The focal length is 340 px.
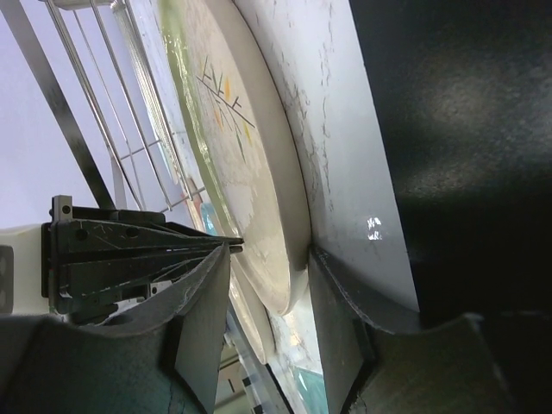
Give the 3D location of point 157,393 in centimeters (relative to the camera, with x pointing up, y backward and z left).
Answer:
(-3.5, -6.3, 2.2)

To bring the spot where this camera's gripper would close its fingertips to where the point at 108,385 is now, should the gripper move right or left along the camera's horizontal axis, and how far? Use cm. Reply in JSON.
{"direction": "left", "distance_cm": 2.2}

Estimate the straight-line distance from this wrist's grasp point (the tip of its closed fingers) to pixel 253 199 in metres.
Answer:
0.059

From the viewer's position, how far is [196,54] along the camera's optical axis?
19.6 centimetres

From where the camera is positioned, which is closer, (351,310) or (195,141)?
(351,310)

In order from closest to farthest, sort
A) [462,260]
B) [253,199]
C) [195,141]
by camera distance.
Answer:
[462,260] < [253,199] < [195,141]

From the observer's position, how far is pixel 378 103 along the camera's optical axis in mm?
75

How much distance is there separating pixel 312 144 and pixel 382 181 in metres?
0.037

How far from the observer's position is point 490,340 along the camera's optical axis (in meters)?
0.033

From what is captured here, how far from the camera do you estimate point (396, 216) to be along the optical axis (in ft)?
0.278

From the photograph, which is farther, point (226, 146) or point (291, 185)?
point (226, 146)

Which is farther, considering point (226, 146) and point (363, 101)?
point (226, 146)

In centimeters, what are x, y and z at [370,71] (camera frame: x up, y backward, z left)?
(3.0, -7.3, -2.1)

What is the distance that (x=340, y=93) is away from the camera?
0.090 m

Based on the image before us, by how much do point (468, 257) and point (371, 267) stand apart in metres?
0.045

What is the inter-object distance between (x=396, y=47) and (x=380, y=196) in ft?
0.123

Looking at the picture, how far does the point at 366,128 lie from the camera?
3.32 inches

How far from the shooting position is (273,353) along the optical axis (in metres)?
0.362

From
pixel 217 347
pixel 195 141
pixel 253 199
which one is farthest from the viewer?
pixel 195 141

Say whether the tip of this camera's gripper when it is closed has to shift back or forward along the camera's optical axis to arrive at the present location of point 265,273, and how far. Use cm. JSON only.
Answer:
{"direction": "forward", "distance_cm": 8.2}

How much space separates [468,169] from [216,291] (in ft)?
0.276

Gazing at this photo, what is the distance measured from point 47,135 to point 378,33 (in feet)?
3.402

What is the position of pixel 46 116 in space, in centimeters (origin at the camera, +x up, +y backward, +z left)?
(23.6, -86.7, 59.3)

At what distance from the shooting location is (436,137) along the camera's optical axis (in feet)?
0.203

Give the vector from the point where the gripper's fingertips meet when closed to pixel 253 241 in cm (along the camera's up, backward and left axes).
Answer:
(-0.3, -8.9, 1.3)

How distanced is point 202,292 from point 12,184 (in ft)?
3.445

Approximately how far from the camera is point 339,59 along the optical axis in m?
0.085
